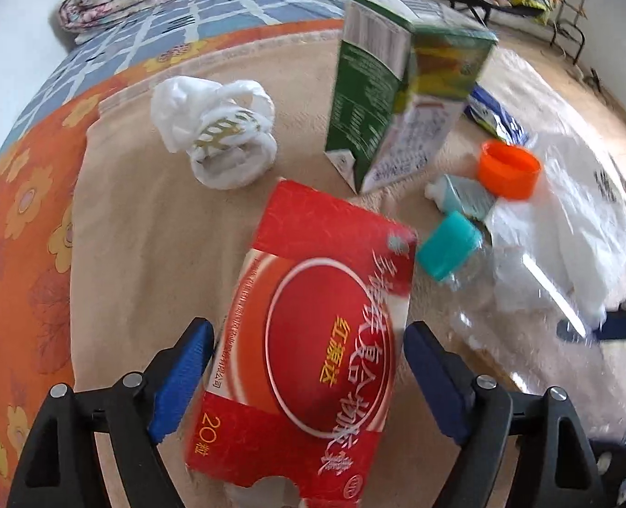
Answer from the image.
In this picture, how far from the camera is pixel (102, 417)? approx. 5.4 cm
I want to know how far pixel (83, 386) is from pixel (423, 103). approx. 24.5 cm
how far away is pixel (83, 386) from the camera in this shot approx. 11.7 cm
What's the depth of pixel (150, 241) in this frame? approx. 15.6 cm
From where this photo was taken, how far away is pixel (423, 103)? approx. 11.1 cm
